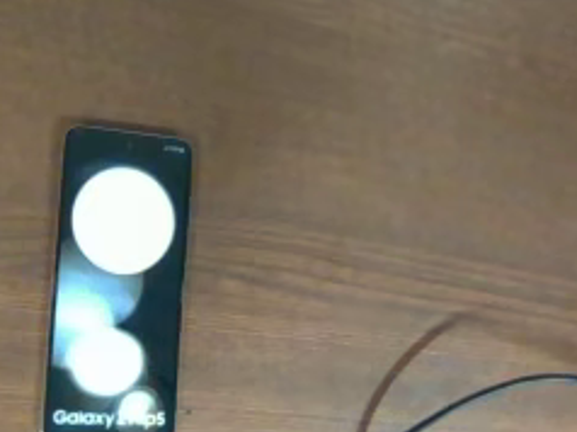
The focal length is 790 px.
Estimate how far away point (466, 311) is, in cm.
49.1
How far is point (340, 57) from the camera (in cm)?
47.6
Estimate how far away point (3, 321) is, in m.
0.401
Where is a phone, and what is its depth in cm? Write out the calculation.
Pixel: (120, 248)
Opposite edges: (53, 284), (181, 293)
Size in the image = √((181 − 53)² + (293 − 284)²) = 128 px
Physical size ≈ 6.9 cm
Depth = focal length × physical size ÷ size in the image = 790 × 6.9 ÷ 128 = 42.6 cm
